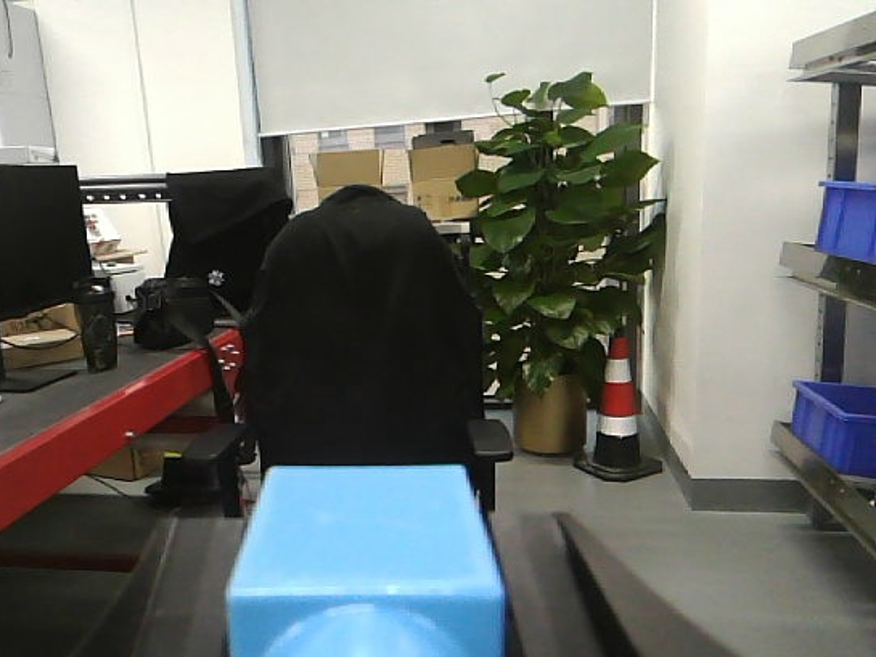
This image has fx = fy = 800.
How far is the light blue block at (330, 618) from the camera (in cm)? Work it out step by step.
True span ≈ 2.9 cm
Endpoints: (227, 618), (507, 618)
Span in pixels = 507 − 227 = 280 px
Distance = focal length × true span ÷ span in pixels = 800 × 2.9 ÷ 280 = 8.3 cm
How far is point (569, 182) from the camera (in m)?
2.66
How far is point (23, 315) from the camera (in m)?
1.68
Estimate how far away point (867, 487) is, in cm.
184.2
